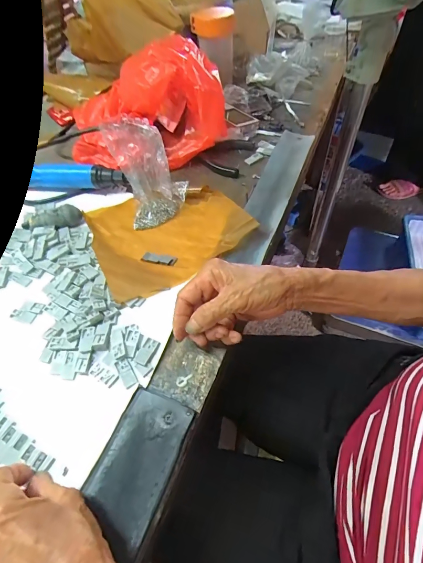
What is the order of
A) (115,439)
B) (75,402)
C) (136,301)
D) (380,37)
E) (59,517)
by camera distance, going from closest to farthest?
(59,517) → (115,439) → (75,402) → (136,301) → (380,37)

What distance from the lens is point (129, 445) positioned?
0.263 metres

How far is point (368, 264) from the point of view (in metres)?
1.208

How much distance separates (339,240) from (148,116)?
3.012ft

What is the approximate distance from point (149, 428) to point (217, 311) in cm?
11.4

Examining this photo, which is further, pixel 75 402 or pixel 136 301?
pixel 136 301

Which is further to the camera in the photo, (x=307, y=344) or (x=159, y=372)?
(x=307, y=344)

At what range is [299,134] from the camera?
55.4 centimetres

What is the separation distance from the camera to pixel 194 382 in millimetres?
303

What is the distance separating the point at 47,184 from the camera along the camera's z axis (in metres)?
0.514

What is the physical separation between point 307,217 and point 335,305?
1093mm

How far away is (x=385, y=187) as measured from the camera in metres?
1.483

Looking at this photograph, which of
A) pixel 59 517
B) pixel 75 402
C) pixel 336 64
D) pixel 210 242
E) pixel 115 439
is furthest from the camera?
pixel 336 64

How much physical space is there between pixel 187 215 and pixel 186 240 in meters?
0.051

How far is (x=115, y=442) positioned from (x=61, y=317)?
153 mm

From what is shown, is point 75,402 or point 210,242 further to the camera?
point 210,242

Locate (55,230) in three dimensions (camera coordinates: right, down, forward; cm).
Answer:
(-21.4, -7.0, 43.7)

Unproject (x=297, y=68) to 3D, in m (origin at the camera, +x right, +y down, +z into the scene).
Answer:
(0.181, -0.448, 0.666)

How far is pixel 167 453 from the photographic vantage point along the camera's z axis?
0.257 metres

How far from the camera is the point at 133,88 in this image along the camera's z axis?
528 mm

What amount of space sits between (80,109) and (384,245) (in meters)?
1.047

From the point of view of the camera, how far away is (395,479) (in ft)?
0.825

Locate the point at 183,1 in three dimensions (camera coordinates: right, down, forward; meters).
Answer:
(-0.071, -0.709, 0.801)
